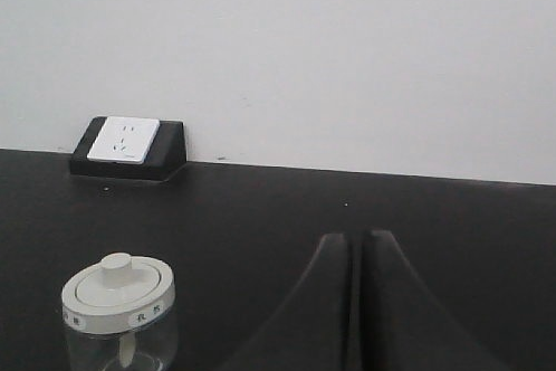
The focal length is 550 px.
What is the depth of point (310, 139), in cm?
88.4
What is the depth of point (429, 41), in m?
0.82
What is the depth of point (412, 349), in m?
0.08
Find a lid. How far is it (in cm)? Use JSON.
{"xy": [124, 292], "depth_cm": 41.4}
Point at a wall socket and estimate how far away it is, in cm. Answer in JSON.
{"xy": [124, 139], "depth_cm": 85.3}
